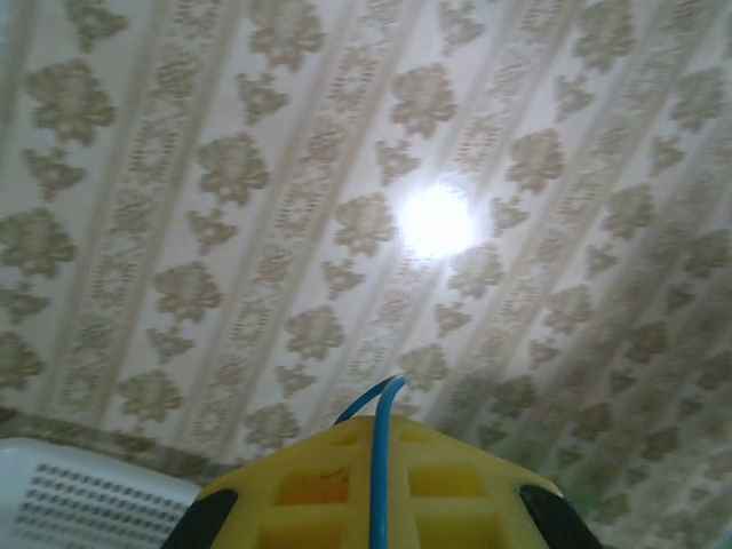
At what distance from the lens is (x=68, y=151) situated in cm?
38.9

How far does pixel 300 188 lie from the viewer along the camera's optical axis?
0.439 m

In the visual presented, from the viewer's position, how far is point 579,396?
605 millimetres

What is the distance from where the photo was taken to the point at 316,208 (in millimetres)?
450

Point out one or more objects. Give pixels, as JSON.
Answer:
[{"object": "blue cable", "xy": [375, 492]}]

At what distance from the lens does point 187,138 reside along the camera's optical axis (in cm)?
40.4

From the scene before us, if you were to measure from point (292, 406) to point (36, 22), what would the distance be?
43.4cm

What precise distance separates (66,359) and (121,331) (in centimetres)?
6.5

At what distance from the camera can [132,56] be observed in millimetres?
373

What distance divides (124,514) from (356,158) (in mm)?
433

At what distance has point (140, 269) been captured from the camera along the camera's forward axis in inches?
17.26

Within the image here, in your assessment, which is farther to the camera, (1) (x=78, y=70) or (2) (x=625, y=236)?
(2) (x=625, y=236)

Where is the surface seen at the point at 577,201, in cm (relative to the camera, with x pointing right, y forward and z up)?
(23.4, 50.0, 8.3)

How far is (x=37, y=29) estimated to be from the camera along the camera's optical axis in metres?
0.354

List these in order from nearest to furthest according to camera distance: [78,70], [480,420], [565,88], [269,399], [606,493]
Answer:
[78,70] < [565,88] < [269,399] < [480,420] < [606,493]

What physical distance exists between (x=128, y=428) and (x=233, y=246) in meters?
0.248

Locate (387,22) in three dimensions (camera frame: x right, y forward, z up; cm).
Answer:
(1.6, 40.1, 22.9)
